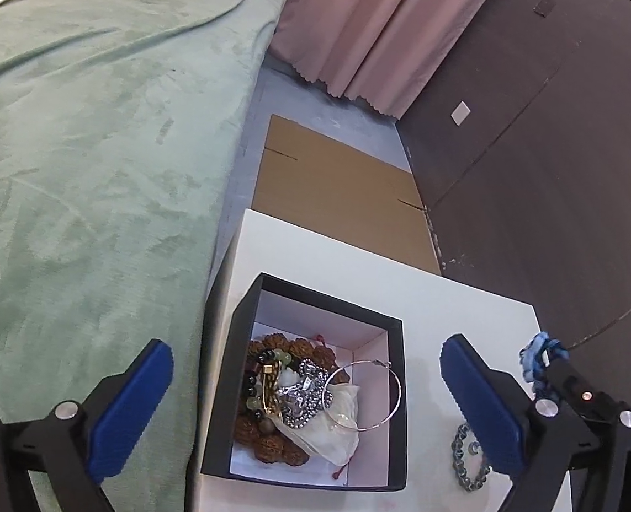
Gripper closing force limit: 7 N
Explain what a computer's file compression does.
It encodes data so that a file takes up less storage space.
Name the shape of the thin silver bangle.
It is a round ring.
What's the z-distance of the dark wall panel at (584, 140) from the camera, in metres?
0.677 m.
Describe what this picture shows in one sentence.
A gripper with blue pads is above a white tabletop holding an open box of bracelets and beads, next to a bed with a pale green cover, with a cardboard sheet, a pink curtain and a dark wall beyond.
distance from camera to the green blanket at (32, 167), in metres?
0.208 m.
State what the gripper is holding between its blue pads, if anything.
The gripper isn't holding anything between its pads.
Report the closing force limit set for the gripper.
The closing force limit is 7 N.
